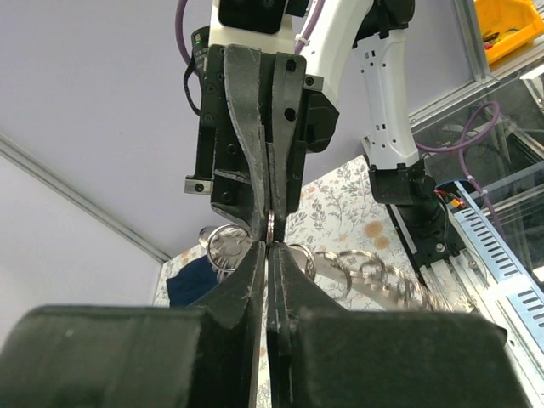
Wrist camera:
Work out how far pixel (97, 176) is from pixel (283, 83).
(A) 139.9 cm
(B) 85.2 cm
B

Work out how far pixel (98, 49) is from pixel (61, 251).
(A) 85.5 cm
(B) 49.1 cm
B

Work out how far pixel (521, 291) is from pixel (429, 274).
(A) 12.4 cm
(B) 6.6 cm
A

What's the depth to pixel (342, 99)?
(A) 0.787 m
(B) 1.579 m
A

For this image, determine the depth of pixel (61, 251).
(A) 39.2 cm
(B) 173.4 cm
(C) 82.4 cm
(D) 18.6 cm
C

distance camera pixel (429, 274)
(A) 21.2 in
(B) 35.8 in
A

